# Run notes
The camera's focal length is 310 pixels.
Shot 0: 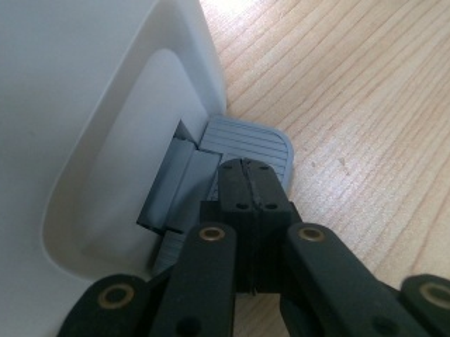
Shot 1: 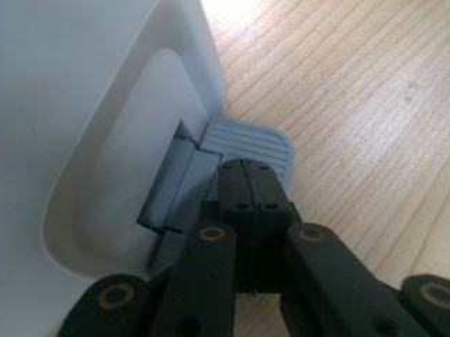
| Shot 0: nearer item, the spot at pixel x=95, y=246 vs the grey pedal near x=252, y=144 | The spot at pixel x=95, y=246 |
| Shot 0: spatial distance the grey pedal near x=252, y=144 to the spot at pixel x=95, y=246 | 6.0 cm |
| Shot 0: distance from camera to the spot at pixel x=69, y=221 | 6.6 cm |
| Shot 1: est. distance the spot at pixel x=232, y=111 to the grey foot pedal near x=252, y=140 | 4.2 cm |
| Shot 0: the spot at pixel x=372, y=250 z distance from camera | 10.7 cm |
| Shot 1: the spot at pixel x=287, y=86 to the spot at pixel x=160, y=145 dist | 7.4 cm |
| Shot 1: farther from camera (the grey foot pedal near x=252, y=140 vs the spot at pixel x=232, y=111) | The spot at pixel x=232, y=111 |
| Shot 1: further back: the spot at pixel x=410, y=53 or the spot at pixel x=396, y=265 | The spot at pixel x=410, y=53 |
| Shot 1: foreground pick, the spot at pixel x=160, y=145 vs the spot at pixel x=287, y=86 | The spot at pixel x=160, y=145 |
